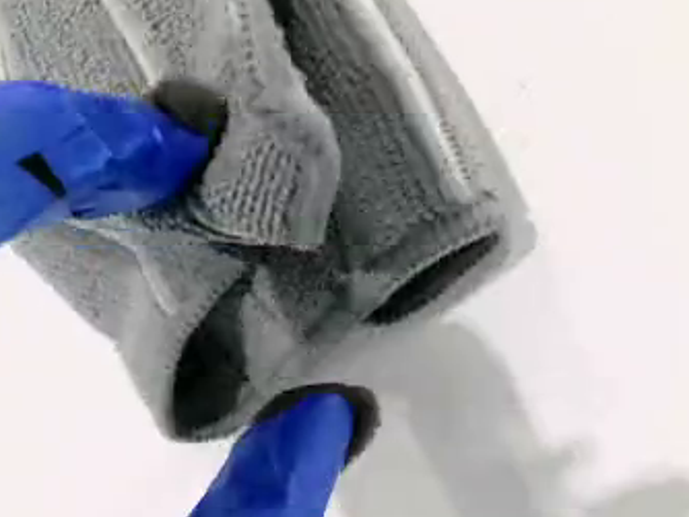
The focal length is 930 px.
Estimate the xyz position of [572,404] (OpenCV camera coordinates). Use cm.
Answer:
(4.0, 2.6, 16.1)

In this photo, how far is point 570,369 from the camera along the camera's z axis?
0.527 ft

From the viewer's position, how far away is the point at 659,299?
0.152 m

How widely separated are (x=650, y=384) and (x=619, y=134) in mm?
42

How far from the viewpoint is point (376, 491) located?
7.23 inches

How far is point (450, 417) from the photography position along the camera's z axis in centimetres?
17.3

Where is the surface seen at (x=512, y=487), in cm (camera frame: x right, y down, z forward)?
(3.1, 4.2, 16.8)

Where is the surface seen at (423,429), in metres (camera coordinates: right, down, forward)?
(0.015, 0.033, 0.176)

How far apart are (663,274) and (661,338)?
11mm

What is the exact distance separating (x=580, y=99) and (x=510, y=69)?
14 millimetres

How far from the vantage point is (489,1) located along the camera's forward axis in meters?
0.160

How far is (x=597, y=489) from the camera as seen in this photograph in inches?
6.30

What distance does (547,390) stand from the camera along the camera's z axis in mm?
163

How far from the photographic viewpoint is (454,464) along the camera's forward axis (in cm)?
17.4

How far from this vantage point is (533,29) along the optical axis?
0.157 meters

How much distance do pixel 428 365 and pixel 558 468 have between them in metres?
0.031
